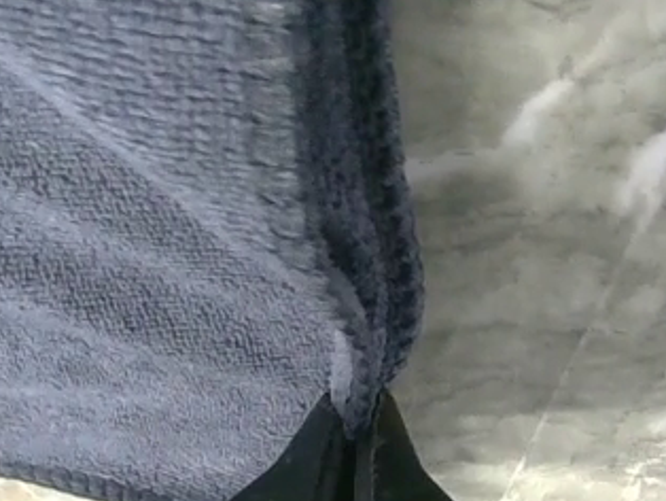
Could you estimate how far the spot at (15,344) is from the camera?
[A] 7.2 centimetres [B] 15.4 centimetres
[B]
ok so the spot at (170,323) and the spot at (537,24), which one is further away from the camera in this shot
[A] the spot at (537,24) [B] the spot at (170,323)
[B]
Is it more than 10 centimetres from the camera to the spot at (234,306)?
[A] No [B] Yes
[B]
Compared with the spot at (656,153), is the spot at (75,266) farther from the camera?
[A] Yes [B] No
[A]
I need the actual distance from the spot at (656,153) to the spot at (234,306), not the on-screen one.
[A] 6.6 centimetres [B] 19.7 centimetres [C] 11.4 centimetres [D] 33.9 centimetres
[A]
